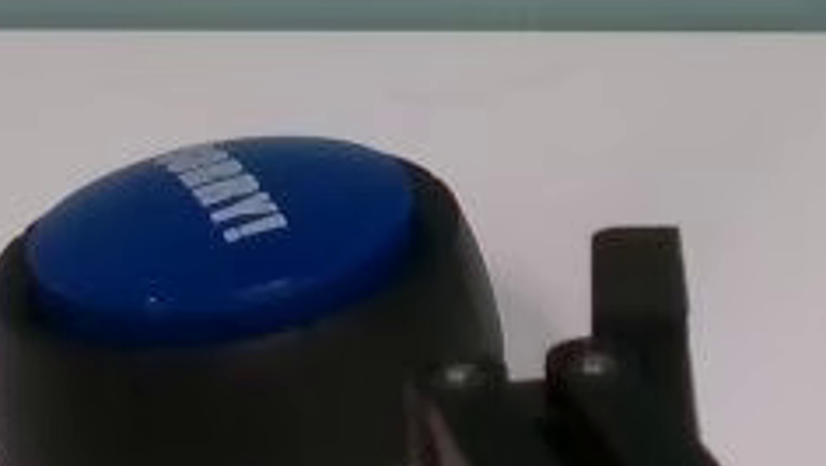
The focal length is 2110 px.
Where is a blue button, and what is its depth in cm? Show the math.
Location: (243, 236)
Opposite edges: (29, 265), (411, 218)
Apparent span = √((411 − 29)² + (265 − 218)²) = 385 px
Actual span ≈ 6.2 cm
Distance from the camera = focal length × actual span ÷ apparent span = 2110 × 6.2 ÷ 385 = 34.0 cm
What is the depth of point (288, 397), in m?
0.323
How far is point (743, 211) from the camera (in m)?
0.417
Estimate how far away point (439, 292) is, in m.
0.345
